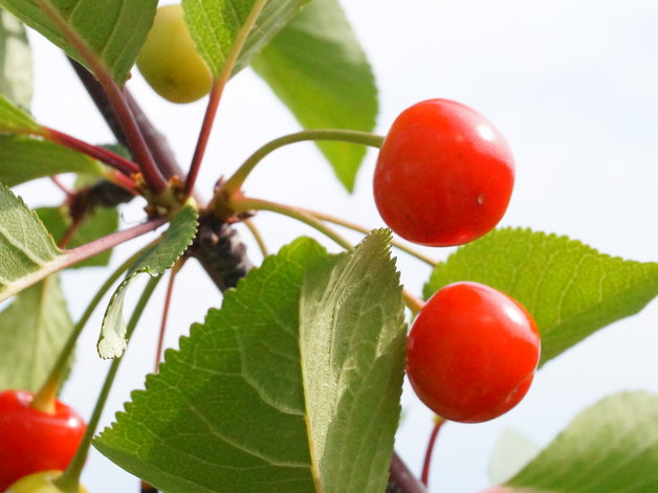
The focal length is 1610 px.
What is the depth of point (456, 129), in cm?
20.1
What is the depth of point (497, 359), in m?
0.200
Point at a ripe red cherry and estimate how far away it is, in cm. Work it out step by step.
Position in the image: (442, 174)
Opposite edges: (435, 246), (450, 101)
Apparent span = sqrt((450 - 435)^2 + (246 - 101)^2) = 146 px
Physical span ≈ 1.8 cm
Distance = focal length * physical span / apparent span = 1610 * 1.8 / 146 = 19.8 cm
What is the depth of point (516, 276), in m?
0.228
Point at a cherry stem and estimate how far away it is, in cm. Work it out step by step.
Position in the image: (99, 406)
Opposite edges: (66, 492), (152, 278)
Apparent span = sqrt((152 - 66)^2 + (492 - 278)^2) = 231 px
Physical span ≈ 3.4 cm
Distance = focal length * physical span / apparent span = 1610 * 3.4 / 231 = 23.7 cm
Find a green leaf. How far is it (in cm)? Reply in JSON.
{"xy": [281, 410], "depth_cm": 18.3}
